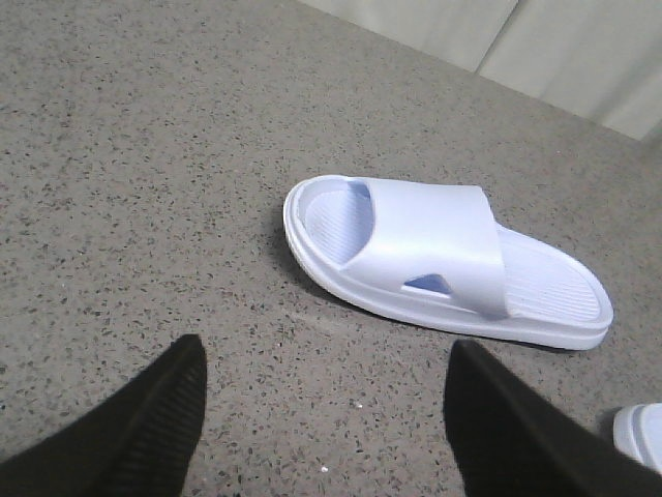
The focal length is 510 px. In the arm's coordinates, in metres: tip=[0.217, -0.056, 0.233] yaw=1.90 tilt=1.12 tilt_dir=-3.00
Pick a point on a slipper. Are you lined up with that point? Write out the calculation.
Slipper: at (415, 253)
Where the gripper would land, going straight down: below the image
Gap right in the image ≈ 0.086 m
Gap up in the image ≈ 0.124 m
Image right, in the arm's axes = (cos(yaw), sin(yaw)) = (cos(1.90), sin(1.90)) = (-0.323, 0.946)
Image up, in the arm's axes = (-sin(yaw), cos(yaw)) = (-0.946, -0.323)
Move = gap right * image right + gap up * image up = 0.086 * (-0.323, 0.946) + 0.124 * (-0.946, -0.323) = (-0.145, 0.041) m
New position = tip + move = (0.217, -0.056) + (-0.145, 0.041) = (0.072, -0.015) m
Distance to move = sqrt((-0.145)^2 + 0.041^2) = 0.151 m
Lined up (within 0.02 m)? 0.151 >= 0.02, so no
